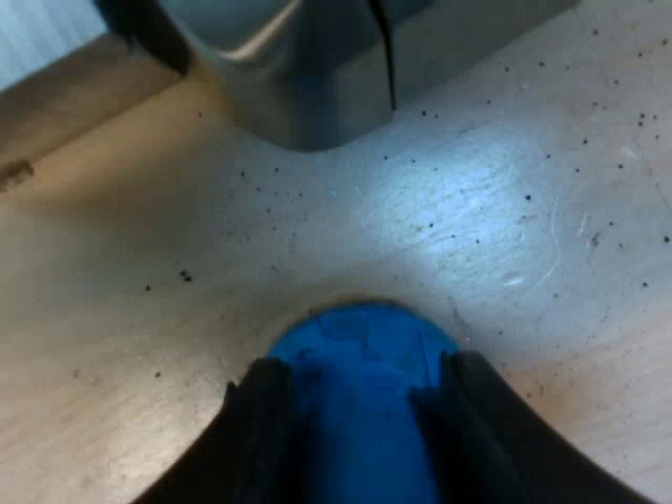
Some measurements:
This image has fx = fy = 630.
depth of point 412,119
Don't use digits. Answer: Thirteen centimetres
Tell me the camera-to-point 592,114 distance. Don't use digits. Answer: Fourteen centimetres
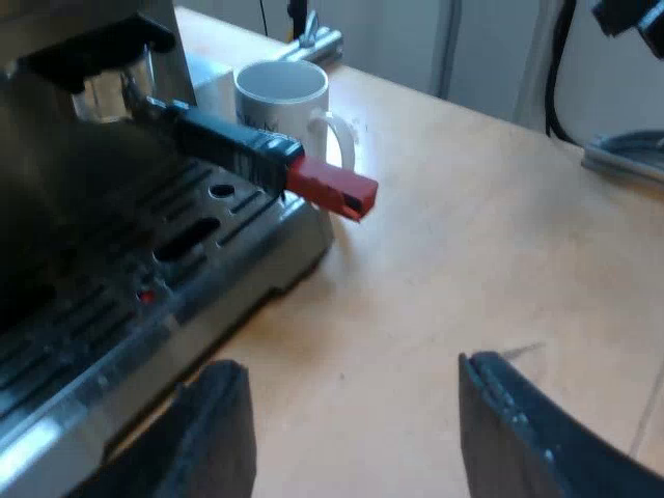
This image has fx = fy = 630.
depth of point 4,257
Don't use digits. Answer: Forty-one centimetres
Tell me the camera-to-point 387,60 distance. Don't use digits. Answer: One hundred twenty-nine centimetres
